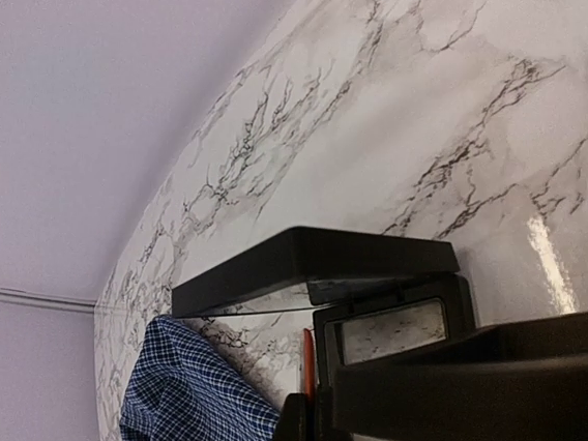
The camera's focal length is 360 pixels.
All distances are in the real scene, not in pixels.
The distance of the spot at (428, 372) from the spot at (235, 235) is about 208 millimeters.
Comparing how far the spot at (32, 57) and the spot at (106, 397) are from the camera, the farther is the spot at (106, 397).
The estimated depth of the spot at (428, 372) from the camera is 40 millimeters.
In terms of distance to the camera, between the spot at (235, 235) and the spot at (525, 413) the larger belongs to the spot at (235, 235).
